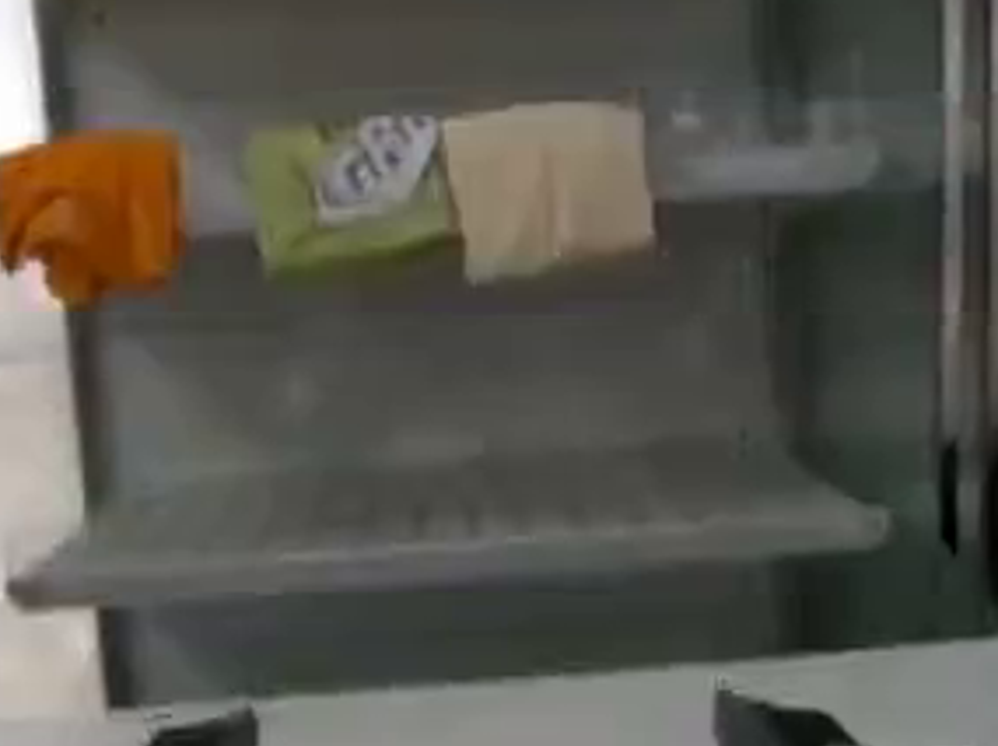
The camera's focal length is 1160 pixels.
Query: Looking at the cloth seen at [541, 159], how wide is it?
Result: roughly 7.2 inches
Query: how far away is the cloth seen at [541, 159] from the camera in this shot
Result: roughly 44.1 inches
